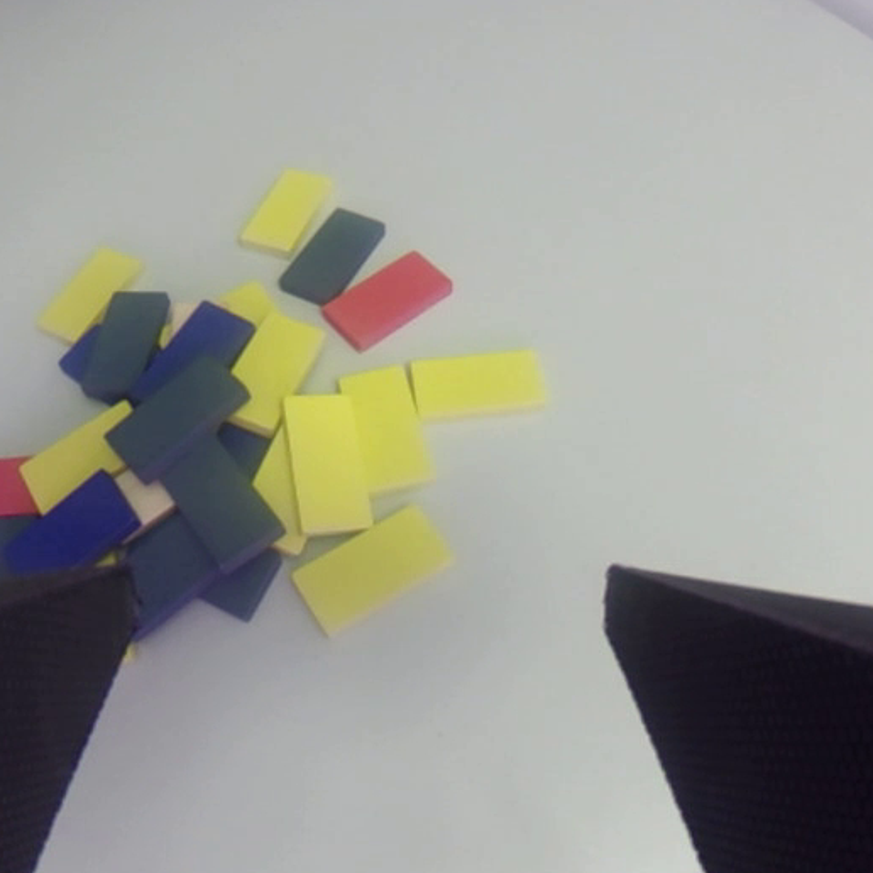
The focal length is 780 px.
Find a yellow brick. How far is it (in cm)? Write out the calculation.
Position in the image: (398, 554)
Endpoints: (308, 605), (435, 530)
Apparent size = √((435 − 308)² + (605 − 530)²) = 147 px
Actual size ≈ 4.1 cm
Distance = focal length × actual size ÷ apparent size = 780 × 4.1 ÷ 147 = 21.8 cm
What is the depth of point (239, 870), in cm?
17.1
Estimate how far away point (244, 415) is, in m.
0.234
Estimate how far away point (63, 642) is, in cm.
8.5
